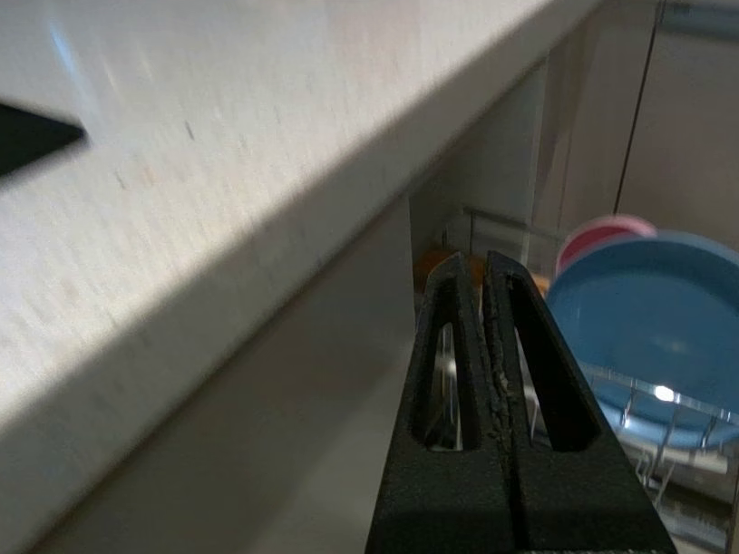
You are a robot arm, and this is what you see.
Input: Depth reading at the spot at (521, 240) in mm? A rough figure will do. Reply in plain English.
Output: That's 669 mm.
Input: Has the spot at (706, 438) got more than 1100 mm of space between it and the camera? True or false?
Output: False
Input: Quick one: depth of the spot at (628, 268) in mm? A rough figure will do. Reply in plain English.
Output: Estimated at 468 mm.
Input: Give the 3D distance separating the spot at (706, 438) and the spot at (628, 268). Measure in mm. A rough figure will do. Reply in plain English.
Output: Roughly 148 mm.
